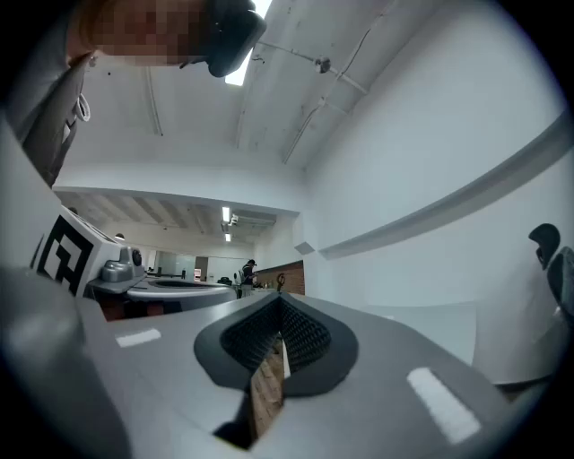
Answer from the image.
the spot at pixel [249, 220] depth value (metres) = 4.5
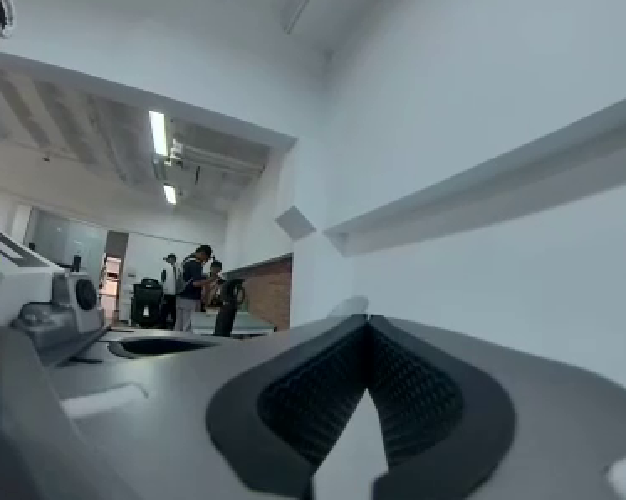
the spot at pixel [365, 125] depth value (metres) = 1.3
